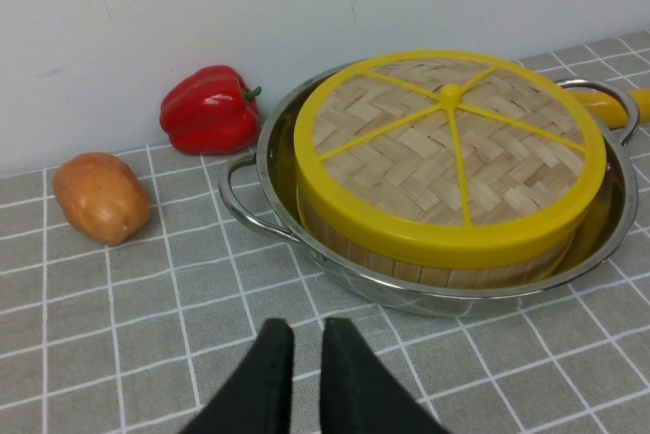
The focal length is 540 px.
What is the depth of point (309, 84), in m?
0.464
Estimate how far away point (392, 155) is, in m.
0.364
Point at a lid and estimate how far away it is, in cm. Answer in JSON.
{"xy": [451, 146], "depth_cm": 36.4}
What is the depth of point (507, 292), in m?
0.300
